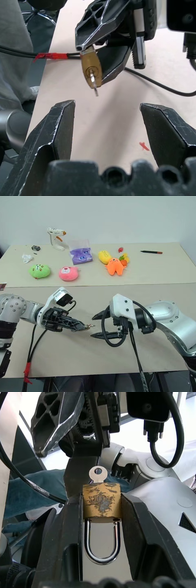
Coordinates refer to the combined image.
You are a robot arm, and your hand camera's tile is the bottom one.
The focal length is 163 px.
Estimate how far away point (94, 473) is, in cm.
11.4
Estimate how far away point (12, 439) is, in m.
0.377
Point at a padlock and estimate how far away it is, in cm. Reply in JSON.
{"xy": [101, 501], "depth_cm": 9.1}
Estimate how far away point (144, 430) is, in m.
0.171
